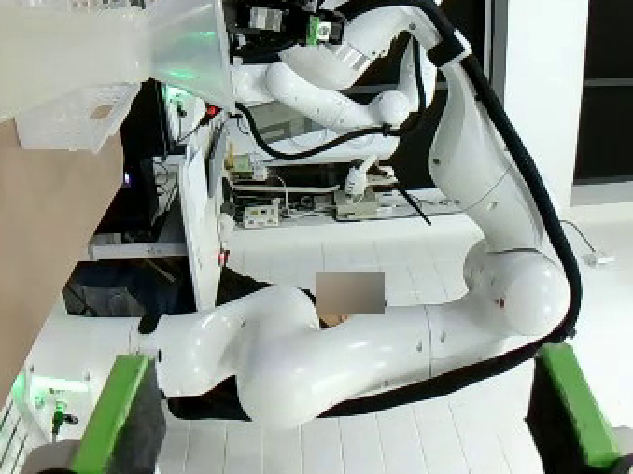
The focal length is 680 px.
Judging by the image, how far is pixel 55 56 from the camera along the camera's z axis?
38.0 cm

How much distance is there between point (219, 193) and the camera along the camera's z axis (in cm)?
252.8

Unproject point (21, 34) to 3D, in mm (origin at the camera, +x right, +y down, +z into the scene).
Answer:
(-181, -120, 372)

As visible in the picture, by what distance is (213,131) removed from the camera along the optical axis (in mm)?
2436

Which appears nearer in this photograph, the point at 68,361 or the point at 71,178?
the point at 71,178

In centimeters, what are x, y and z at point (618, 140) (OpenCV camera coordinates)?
(235.5, -72.1, 486.8)

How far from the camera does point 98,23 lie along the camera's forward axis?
37.6 centimetres

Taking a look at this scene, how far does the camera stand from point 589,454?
10.5cm

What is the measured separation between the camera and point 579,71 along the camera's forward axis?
4.528 meters

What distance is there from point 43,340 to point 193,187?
4.098 ft

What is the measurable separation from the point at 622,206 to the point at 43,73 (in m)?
5.097

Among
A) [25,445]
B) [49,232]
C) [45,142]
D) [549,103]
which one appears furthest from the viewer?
[549,103]

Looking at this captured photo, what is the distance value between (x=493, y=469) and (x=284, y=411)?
8.234ft

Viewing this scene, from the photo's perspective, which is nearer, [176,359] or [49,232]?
[49,232]

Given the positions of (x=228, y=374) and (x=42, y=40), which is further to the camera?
(x=228, y=374)

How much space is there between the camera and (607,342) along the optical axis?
141.20 inches

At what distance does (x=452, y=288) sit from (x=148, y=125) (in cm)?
277.7

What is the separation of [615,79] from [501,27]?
3.221 feet

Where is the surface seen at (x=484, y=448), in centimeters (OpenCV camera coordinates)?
(79.7, 103.3, 309.4)

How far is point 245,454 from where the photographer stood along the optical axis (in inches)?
126.44

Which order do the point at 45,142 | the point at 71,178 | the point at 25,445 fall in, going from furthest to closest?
the point at 25,445, the point at 71,178, the point at 45,142

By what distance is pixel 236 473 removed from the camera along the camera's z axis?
3.113m

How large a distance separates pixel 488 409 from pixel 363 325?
8.793 ft
